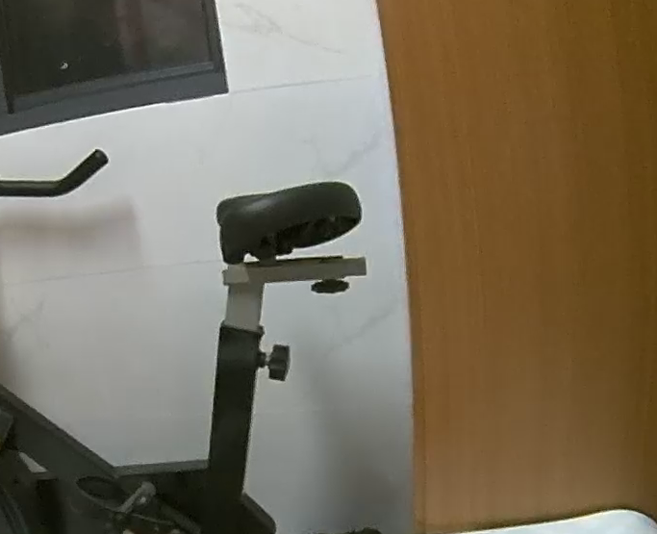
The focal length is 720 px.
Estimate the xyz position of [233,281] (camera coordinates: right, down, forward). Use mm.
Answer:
(-131, 19, 990)

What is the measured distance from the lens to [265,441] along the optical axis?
4.445ft

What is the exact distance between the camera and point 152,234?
1.278 m

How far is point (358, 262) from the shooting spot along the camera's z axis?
0.990 m

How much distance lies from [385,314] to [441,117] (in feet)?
2.314

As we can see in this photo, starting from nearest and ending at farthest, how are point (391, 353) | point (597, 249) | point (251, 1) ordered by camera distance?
point (597, 249) < point (251, 1) < point (391, 353)

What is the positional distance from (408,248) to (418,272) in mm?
24

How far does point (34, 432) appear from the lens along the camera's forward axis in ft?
3.505

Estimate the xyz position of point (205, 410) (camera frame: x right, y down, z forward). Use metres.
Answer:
(-0.234, 0.271, 1.332)

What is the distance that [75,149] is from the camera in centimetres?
125.7

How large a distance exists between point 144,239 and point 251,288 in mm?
366

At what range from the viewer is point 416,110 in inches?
24.72

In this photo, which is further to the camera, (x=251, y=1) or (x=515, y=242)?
(x=251, y=1)

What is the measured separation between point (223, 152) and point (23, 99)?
45.0cm

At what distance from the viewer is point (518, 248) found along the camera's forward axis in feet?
2.126

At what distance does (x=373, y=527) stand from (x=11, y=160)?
1.021 meters

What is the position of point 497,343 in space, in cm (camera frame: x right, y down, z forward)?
(16.1, 6.9, 66.8)

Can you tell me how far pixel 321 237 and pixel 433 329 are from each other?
34.3cm

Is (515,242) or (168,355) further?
(168,355)

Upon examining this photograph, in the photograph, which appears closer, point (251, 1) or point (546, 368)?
point (546, 368)

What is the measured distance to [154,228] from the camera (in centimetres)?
127.5

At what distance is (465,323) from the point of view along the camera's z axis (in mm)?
667

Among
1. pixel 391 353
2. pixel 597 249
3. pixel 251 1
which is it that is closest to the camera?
pixel 597 249
